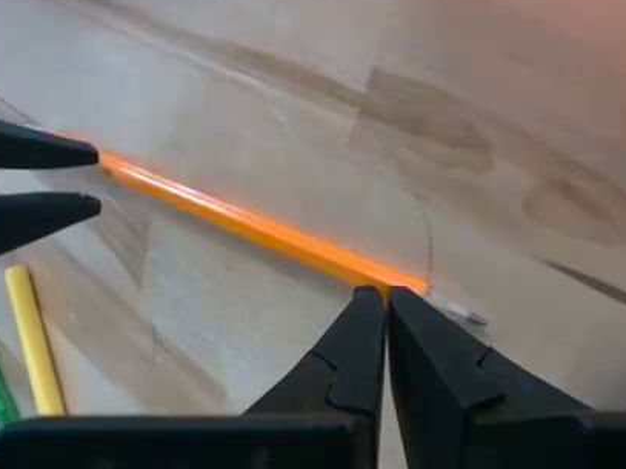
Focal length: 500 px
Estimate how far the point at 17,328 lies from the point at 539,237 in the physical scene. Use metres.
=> It comes to 0.229 metres.
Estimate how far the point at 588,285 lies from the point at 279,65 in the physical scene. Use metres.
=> It comes to 0.086 metres.
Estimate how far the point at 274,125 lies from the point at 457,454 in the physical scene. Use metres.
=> It comes to 0.091 metres.
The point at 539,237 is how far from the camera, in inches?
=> Close to 3.7 inches.
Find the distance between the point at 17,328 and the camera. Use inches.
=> Looks like 9.2 inches.
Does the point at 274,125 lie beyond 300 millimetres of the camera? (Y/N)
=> N
